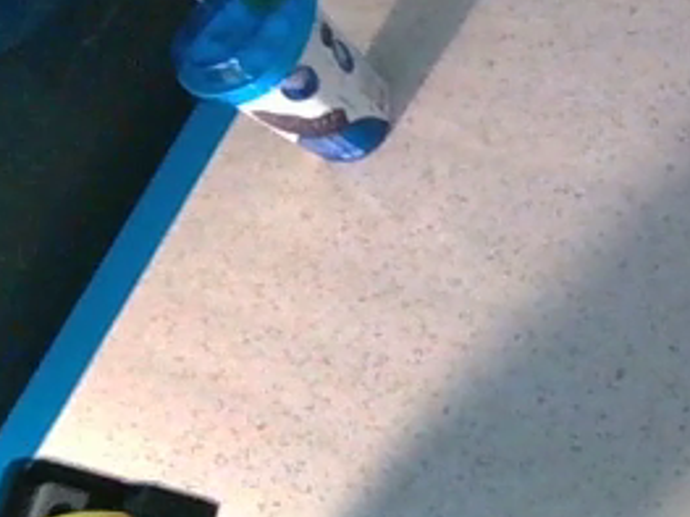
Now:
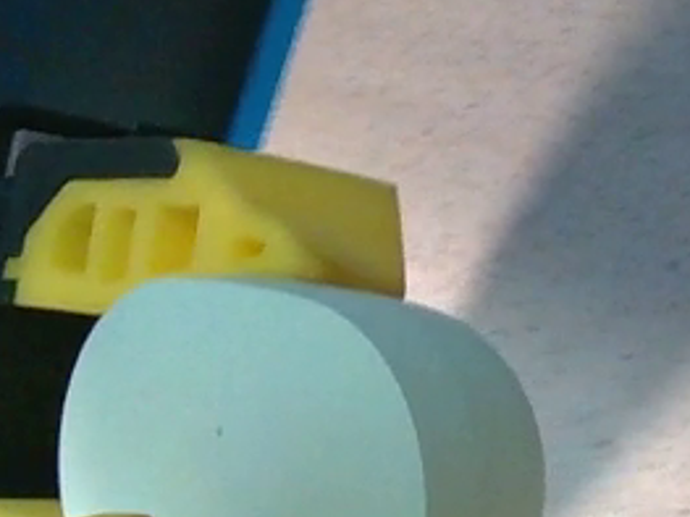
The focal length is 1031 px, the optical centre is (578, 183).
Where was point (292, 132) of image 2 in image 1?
[105, 402]
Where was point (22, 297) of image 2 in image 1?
out of view
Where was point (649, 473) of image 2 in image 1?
out of view
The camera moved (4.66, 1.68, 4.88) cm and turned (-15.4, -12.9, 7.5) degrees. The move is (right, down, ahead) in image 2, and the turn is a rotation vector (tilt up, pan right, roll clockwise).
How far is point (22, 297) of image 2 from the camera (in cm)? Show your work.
In image 1: out of view, so can't triangulate
Estimated depth ~ 15.4 cm
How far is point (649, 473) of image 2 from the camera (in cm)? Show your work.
In image 1: out of view, so can't triangulate
Estimated depth ~ 39.0 cm
